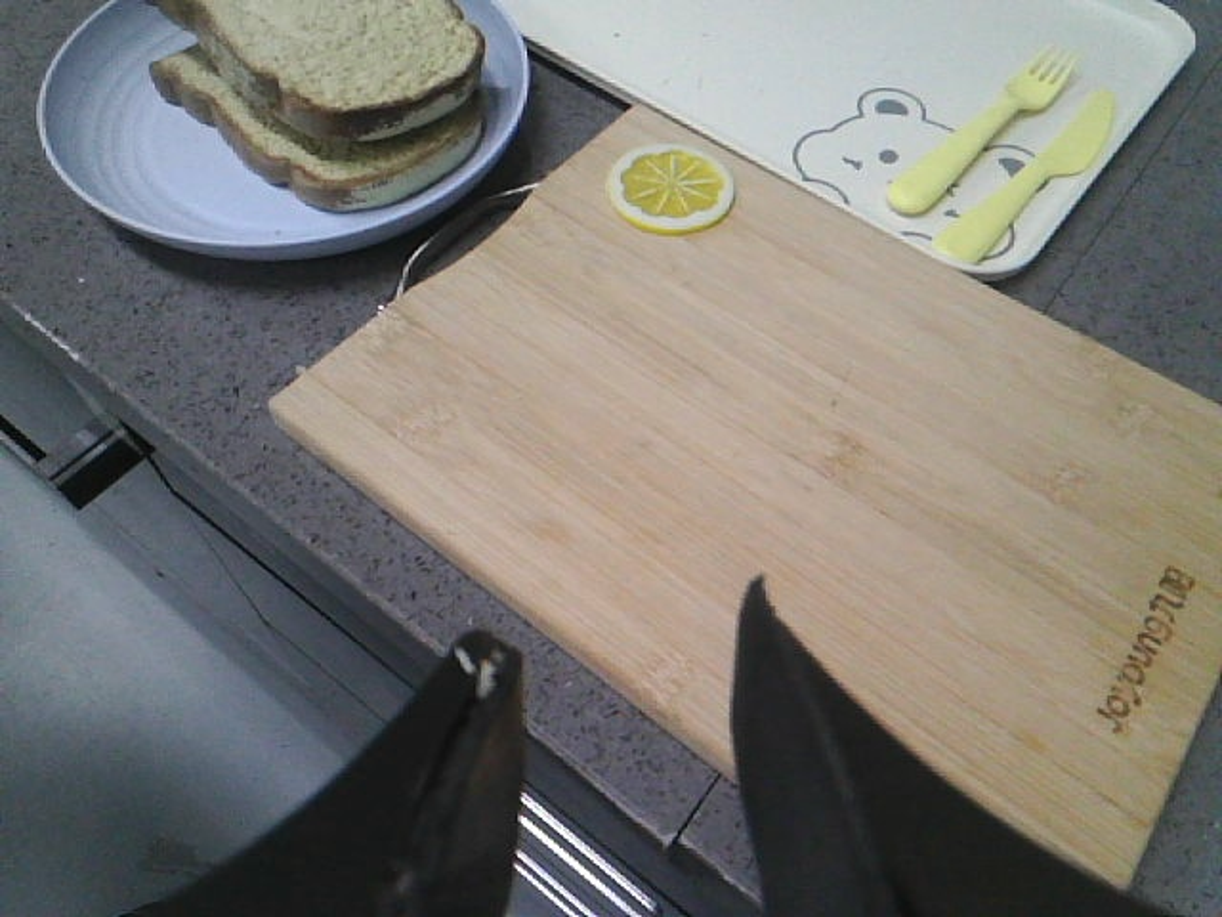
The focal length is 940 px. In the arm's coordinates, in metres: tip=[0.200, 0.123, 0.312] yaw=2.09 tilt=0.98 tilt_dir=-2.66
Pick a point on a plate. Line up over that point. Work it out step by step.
Plate: pixel (149, 167)
Going straight down, the gripper lands: below the image
Error right in the image ≈ -0.208 m
Error up in the image ≈ 0.326 m
Image right, in the arm's axes = (cos(yaw), sin(yaw)) = (cos(2.09), sin(2.09)) = (-0.496, 0.868)
Image up, in the arm's axes = (-sin(yaw), cos(yaw)) = (-0.868, -0.496)
Move = error right * image right + error up * image up = -0.208 * (-0.496, 0.868) + 0.326 * (-0.868, -0.496) = (-0.180, -0.342) m
New position = tip + move = (0.200, 0.123) + (-0.180, -0.342) = (0.020, -0.219) m
Length of the move = sqrt((-0.180)^2 + (-0.342)^2) = 0.386 m
Already lined up (within 0.02 m)? 0.386 >= 0.02, so no
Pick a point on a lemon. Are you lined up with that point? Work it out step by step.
Lemon: pixel (669, 190)
Going straight down, the gripper lands: below the image
Error right in the image ≈ 0.035 m
Error up in the image ≈ 0.300 m
Image right, in the arm's axes = (cos(yaw), sin(yaw)) = (cos(2.09), sin(2.09)) = (-0.496, 0.868)
Image up, in the arm's axes = (-sin(yaw), cos(yaw)) = (-0.868, -0.496)
Move = error right * image right + error up * image up = 0.035 * (-0.496, 0.868) + 0.300 * (-0.868, -0.496) = (-0.278, -0.118) m
New position = tip + move = (0.200, 0.123) + (-0.278, -0.118) = (-0.078, 0.005) m
Length of the move = sqrt((-0.278)^2 + (-0.118)^2) = 0.302 m
Lined up (within 0.02 m)? 0.302 >= 0.02, so no
